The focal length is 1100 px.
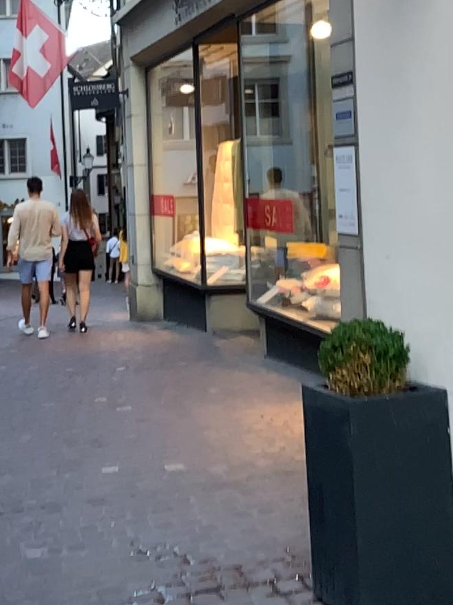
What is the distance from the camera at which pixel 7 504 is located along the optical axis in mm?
4913

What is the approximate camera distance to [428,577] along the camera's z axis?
3.64 metres

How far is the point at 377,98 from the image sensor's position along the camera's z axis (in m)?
3.82

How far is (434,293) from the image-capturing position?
3.63m

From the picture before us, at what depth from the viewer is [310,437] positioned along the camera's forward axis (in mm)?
3615

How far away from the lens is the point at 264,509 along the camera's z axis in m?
4.70

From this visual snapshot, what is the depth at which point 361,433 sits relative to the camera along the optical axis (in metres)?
3.51
